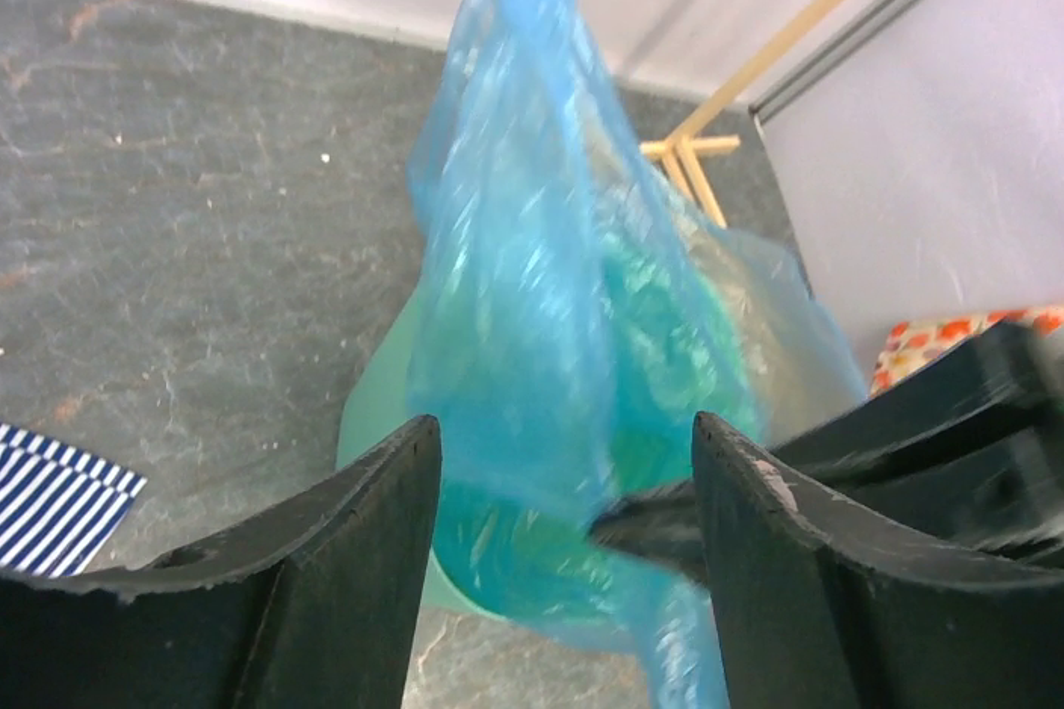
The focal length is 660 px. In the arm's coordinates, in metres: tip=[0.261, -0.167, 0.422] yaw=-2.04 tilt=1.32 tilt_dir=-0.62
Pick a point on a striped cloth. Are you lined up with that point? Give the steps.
Striped cloth: at (26, 501)
Where the gripper would land if lowered straight down: (293, 566)
Offset right in the picture ≈ -0.165 m
Offset up in the picture ≈ 0.034 m
Picture right, in the arm's axes = (cos(yaw), sin(yaw)) = (cos(-2.04), sin(-2.04)) = (-0.452, -0.892)
Picture up, in the arm's axes = (-sin(yaw), cos(yaw)) = (0.892, -0.452)
Move = offset right × picture right + offset up × picture up = -0.165 × (-0.452, -0.892) + 0.034 × (0.892, -0.452) = (0.105, 0.132) m
Target = tip + move = (0.261, -0.167) + (0.105, 0.132) = (0.366, -0.035) m
Distance to move = √(0.105² + 0.132²) = 0.169 m
Lined up (within 0.02 m)? 0.169 ≥ 0.02, so no
